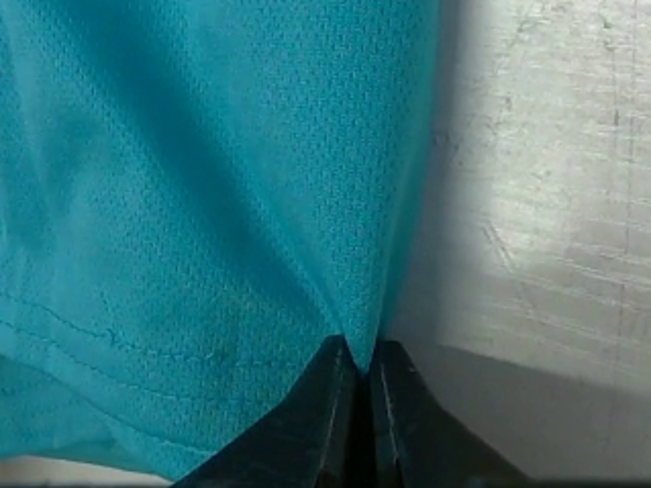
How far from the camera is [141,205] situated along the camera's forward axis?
0.517 ft

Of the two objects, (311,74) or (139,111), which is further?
(139,111)

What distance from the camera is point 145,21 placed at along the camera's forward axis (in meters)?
0.155

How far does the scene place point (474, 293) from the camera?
136 millimetres

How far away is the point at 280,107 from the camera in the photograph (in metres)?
0.134

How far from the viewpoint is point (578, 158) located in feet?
0.396

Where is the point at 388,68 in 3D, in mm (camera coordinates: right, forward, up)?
(10, 124, 27)

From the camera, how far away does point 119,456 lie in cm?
18.8

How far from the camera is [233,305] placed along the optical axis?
15.3 centimetres

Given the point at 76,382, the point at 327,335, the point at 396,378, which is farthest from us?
the point at 76,382

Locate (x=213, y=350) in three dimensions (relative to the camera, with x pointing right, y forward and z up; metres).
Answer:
(-0.022, 0.157, -0.021)

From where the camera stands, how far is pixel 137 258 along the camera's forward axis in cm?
16.1

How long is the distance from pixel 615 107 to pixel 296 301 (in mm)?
64

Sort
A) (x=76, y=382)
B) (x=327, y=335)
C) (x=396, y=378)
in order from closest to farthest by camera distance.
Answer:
(x=396, y=378)
(x=327, y=335)
(x=76, y=382)

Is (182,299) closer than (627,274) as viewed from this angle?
No

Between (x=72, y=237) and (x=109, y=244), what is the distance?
13mm

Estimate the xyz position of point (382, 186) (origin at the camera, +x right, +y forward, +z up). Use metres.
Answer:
(0.009, 0.129, 0.009)

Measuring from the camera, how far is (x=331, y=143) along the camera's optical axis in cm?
13.0

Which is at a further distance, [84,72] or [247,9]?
[84,72]

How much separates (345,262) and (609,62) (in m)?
0.051

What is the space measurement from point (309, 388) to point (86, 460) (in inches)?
4.15

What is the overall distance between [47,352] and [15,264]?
0.87 inches

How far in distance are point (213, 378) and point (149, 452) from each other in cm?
2.7
